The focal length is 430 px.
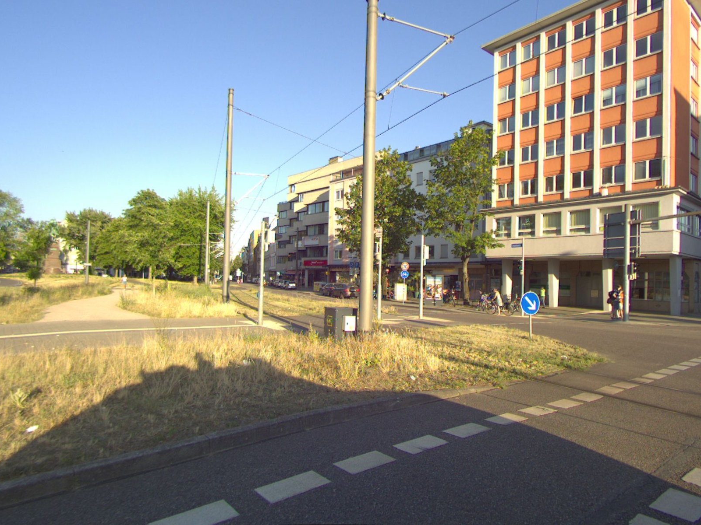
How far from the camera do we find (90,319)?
11.3m

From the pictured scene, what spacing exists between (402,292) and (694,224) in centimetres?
2421

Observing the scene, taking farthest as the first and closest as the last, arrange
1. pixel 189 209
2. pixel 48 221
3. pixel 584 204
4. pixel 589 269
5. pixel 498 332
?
pixel 189 209 > pixel 589 269 > pixel 584 204 > pixel 48 221 > pixel 498 332

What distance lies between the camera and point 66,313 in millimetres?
12445

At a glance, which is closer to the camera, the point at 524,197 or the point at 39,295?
the point at 39,295

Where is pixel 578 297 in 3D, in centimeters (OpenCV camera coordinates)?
(2039, 307, 3972)

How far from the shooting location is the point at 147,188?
77.1 m

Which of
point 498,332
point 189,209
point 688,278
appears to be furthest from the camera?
point 189,209

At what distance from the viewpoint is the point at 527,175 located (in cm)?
3900

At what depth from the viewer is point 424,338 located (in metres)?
10.0

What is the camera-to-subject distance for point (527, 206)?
3656cm

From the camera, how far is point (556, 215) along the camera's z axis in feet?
114

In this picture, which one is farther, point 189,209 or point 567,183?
point 189,209

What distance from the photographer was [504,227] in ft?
125

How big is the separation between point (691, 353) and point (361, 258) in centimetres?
695

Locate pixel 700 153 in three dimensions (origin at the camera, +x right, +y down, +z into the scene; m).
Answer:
(29.68, -8.89, 38.11)

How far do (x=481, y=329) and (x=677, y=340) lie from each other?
447 cm

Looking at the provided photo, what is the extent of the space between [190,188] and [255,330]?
67.2 meters

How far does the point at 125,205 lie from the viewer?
74.9 m

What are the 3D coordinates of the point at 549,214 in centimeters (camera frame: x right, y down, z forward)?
(1603, -372, 3566)

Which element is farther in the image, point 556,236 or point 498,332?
point 556,236

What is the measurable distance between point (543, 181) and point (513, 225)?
4.33 meters

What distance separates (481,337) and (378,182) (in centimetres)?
3173
